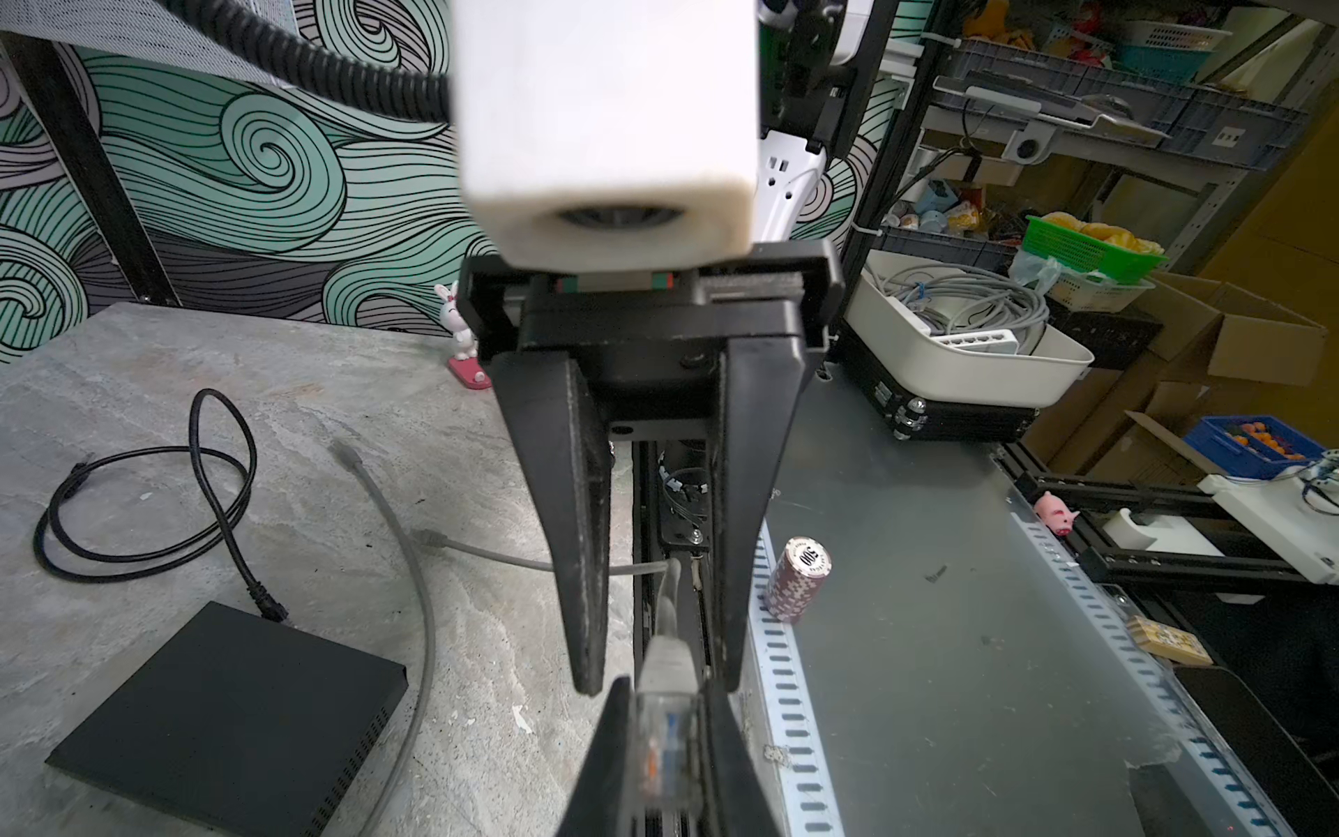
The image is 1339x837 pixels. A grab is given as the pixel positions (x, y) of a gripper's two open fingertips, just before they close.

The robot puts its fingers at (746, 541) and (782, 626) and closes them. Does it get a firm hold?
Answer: No

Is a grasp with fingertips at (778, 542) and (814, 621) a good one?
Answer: Yes

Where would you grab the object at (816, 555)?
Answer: [[766, 559], [827, 600]]

